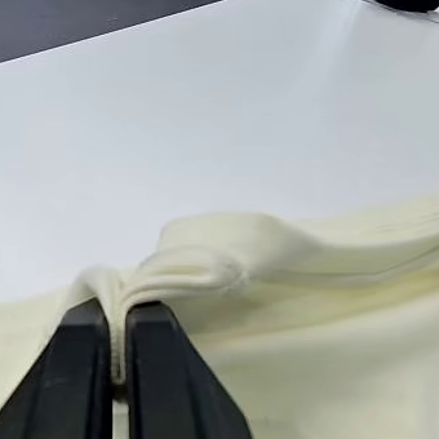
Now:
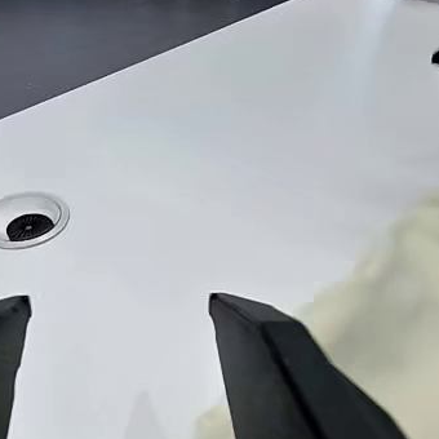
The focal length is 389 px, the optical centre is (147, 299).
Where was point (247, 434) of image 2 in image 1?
on the gripper
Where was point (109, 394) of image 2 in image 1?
out of view
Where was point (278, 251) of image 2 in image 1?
hidden
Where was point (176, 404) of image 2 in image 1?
out of view
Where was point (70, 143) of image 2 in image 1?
out of view
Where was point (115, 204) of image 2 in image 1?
out of view
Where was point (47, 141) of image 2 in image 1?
out of view
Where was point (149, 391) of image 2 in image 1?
out of view
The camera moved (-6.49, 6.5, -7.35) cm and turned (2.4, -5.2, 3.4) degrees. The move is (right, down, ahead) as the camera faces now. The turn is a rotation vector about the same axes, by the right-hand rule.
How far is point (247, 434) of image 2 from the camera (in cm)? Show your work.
Match in image 1: it moves with the camera, so can't triangulate
Depth: about 7.8 cm
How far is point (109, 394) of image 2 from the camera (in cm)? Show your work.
Match in image 1: out of view, so can't triangulate
Depth: about 18.4 cm
